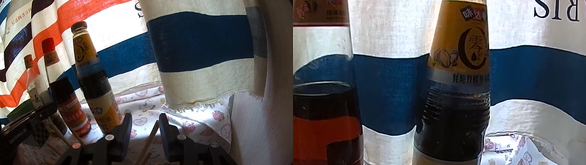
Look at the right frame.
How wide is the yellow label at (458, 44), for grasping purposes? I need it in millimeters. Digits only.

40

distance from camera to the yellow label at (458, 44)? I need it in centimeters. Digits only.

16.8

